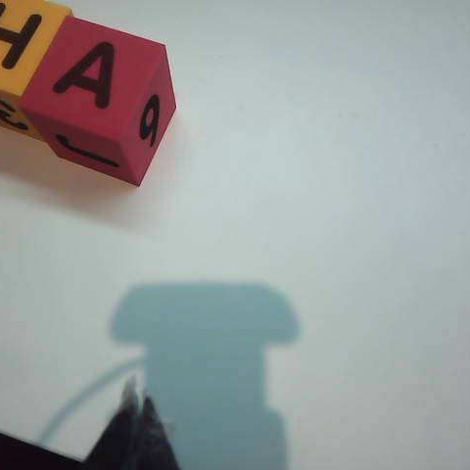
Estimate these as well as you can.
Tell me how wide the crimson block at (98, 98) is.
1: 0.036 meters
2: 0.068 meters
2
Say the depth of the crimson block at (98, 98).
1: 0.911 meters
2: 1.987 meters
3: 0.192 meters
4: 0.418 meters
3
